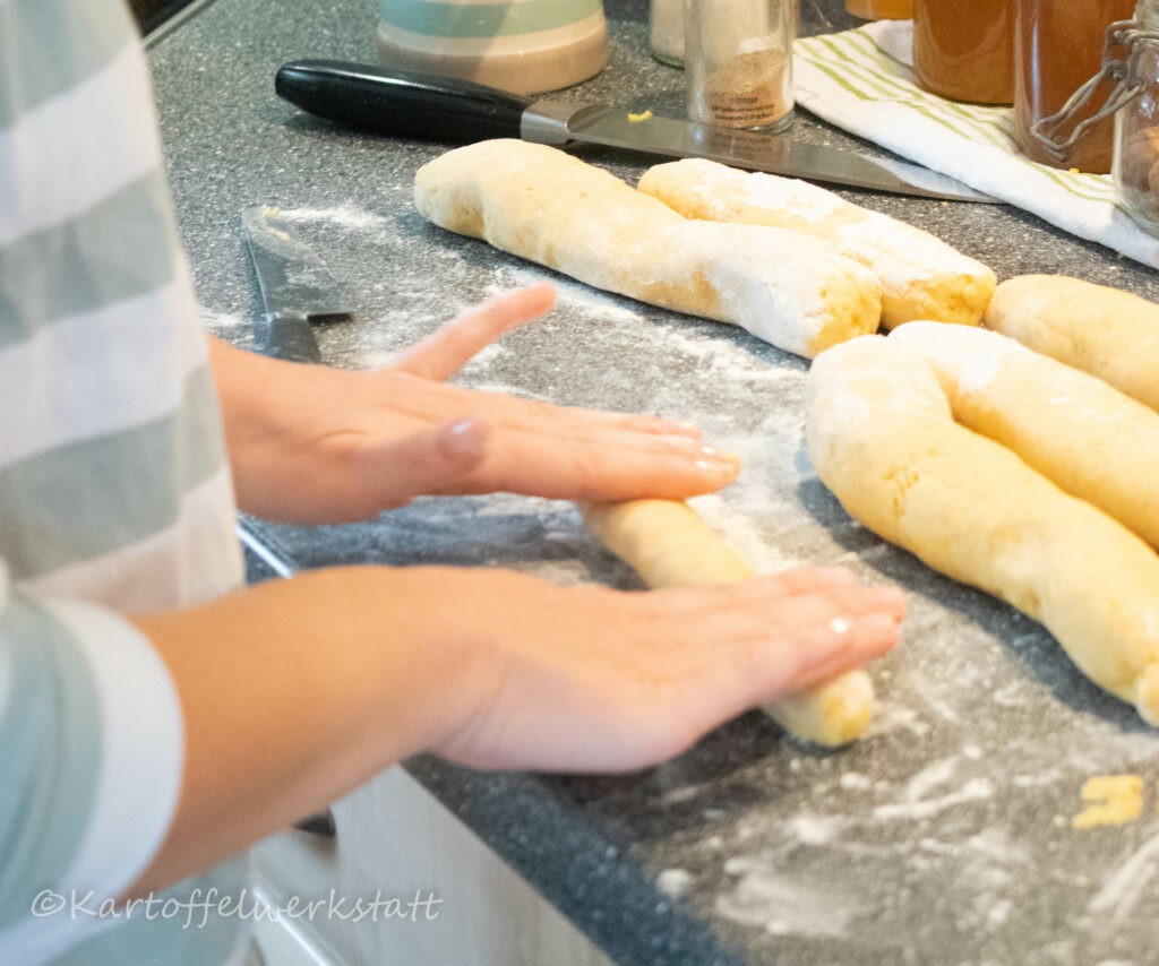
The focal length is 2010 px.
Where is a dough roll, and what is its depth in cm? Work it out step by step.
Position in the image: (647, 244)
Edge pixels: (419, 172), (877, 321)
Size in the image = √((877 - 419)² + (321 - 172)²) = 482 px
Physical size ≈ 20.0 cm
Depth = focal length · physical size / size in the image = 2010 · 20.0 / 482 = 83.4 cm
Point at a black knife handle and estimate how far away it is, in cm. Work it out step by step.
Position in the image: (401, 102)
Edge pixels: (276, 82), (517, 121)
Size in the image = √((517 - 276)² + (121 - 82)²) = 244 px
Physical size ≈ 12.0 cm
Depth = focal length · physical size / size in the image = 2010 · 12.0 / 244 = 98.9 cm
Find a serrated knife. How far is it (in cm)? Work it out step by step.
Position in the image: (576, 124)
Edge pixels: (275, 84), (994, 199)
Size in the image = √((994 - 275)² + (199 - 84)²) = 728 px
Physical size ≈ 35.3 cm
Depth = focal length · physical size / size in the image = 2010 · 35.3 / 728 = 97.5 cm
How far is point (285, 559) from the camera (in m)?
0.684
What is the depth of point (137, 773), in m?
0.510
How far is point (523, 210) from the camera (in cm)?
86.7
